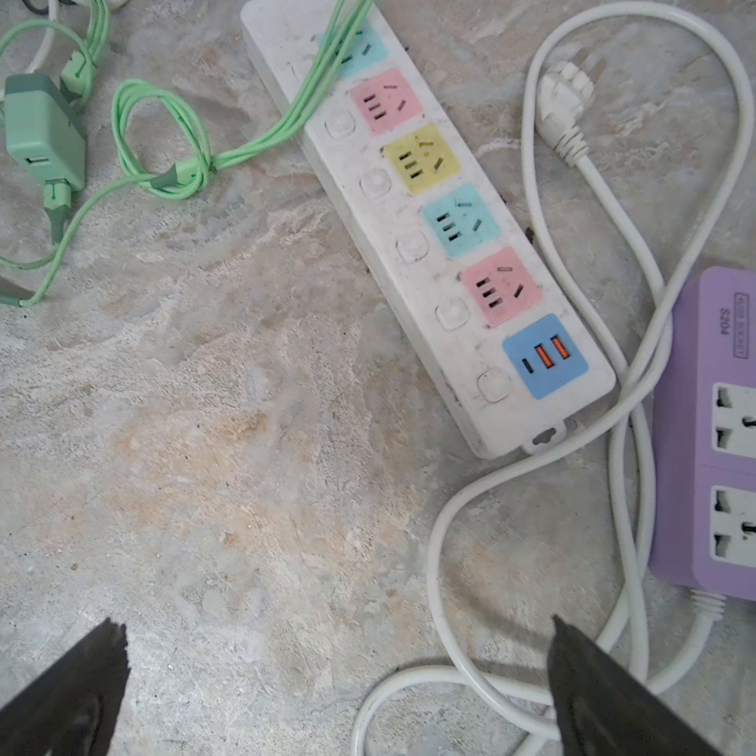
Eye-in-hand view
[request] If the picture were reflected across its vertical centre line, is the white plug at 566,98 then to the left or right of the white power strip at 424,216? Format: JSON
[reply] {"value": "left"}
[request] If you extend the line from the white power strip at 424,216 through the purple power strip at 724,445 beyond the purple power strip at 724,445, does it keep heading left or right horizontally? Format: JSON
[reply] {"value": "right"}
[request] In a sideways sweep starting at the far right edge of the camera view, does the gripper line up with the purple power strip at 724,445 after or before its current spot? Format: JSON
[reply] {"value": "before"}
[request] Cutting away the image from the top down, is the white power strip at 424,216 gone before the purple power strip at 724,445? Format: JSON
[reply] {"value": "yes"}
